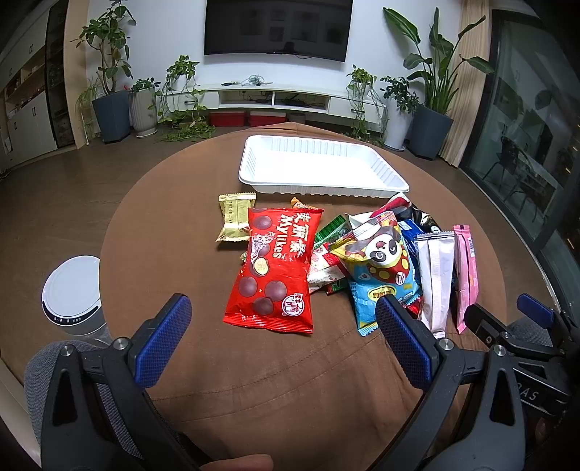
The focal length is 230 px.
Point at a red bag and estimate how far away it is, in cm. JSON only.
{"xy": [275, 266], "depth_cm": 22.1}
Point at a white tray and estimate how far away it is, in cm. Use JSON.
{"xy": [319, 166], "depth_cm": 48.6}
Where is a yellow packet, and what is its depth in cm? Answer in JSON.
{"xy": [235, 220], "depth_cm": 30.4}
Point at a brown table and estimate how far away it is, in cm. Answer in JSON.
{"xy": [164, 232], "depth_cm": 29.6}
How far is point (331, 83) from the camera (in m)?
1.830
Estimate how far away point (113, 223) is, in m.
0.298
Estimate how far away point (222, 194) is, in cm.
37.6
